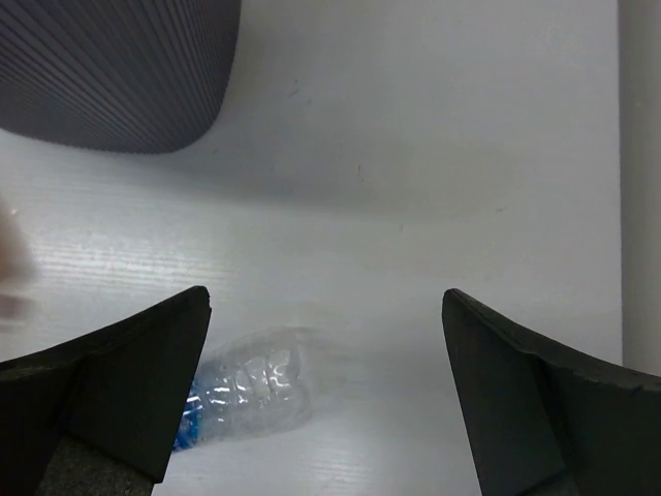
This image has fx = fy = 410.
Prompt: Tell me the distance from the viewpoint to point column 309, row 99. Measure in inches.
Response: 13.0 inches.

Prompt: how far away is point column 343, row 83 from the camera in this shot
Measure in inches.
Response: 13.2 inches.

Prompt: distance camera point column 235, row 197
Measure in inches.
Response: 12.4 inches.

